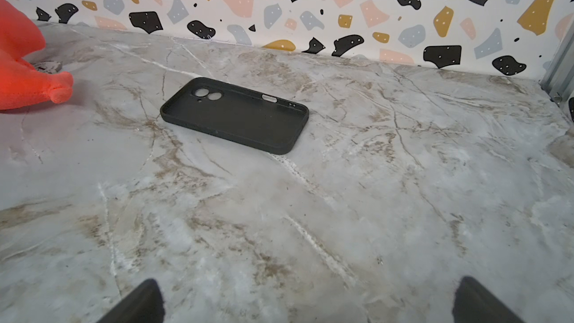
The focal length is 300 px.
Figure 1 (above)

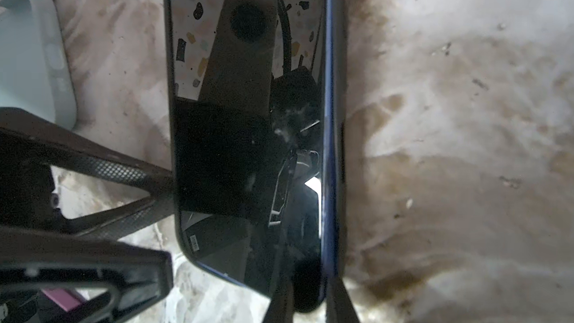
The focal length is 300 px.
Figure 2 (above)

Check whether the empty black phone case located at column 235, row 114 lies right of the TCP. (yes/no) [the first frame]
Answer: no
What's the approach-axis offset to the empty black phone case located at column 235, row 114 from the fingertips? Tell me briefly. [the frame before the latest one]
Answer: 23.6 cm more.
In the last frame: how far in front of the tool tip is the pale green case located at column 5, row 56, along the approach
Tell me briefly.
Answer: 12.5 cm from the fingertips.
